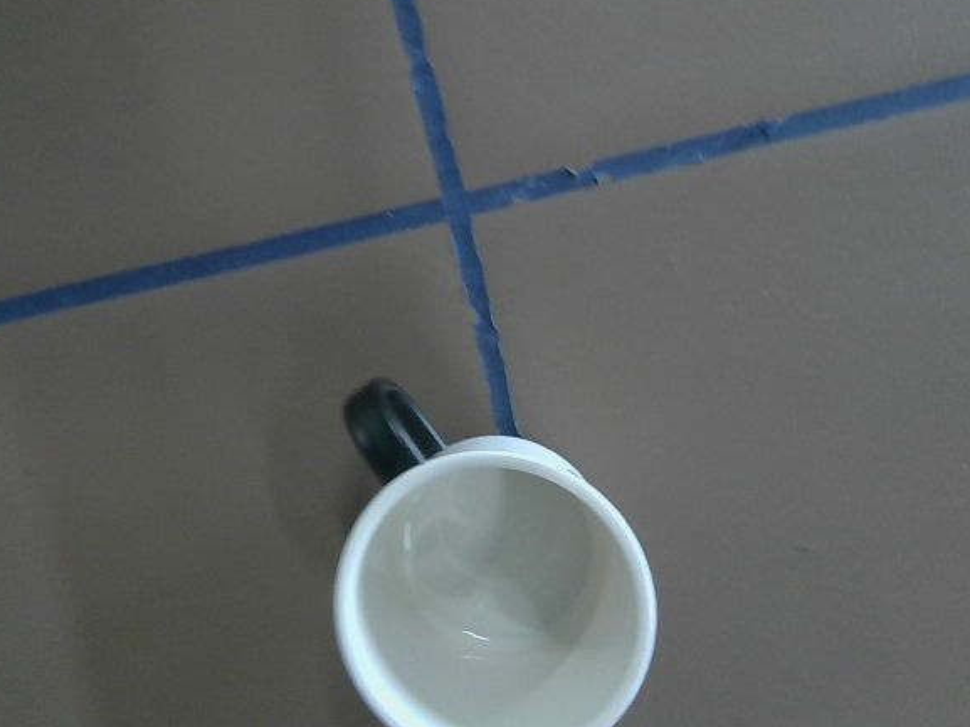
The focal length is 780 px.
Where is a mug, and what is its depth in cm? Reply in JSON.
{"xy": [495, 608], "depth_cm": 31.8}
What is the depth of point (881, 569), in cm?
31.5
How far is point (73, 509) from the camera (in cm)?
32.3
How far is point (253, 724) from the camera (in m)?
0.322
